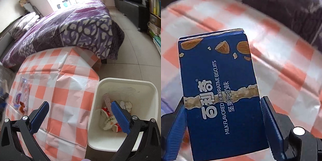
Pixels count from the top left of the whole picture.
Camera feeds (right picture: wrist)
Does the blue biscuit box seen at (x=220, y=94) fit in 9 cm of space side to side? Reply YES or NO.
YES
Tell me how far into the scene the blue biscuit box seen at (x=220, y=94) sits, measured from the camera. I need it in cm. Reply in plain English.
The distance from the camera to the blue biscuit box seen at (x=220, y=94) is 11.2 cm.
